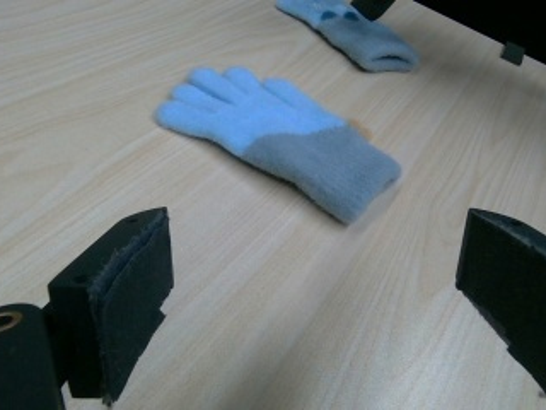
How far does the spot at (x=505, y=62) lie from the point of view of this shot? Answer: 0.358 m
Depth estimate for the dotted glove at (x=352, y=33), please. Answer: 0.294 m
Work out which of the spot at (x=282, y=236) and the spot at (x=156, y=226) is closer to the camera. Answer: the spot at (x=156, y=226)
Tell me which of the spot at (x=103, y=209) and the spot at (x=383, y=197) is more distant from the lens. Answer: the spot at (x=383, y=197)
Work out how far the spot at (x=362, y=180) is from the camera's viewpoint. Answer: 0.185 m
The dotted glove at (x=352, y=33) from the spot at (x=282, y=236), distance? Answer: 0.203 m
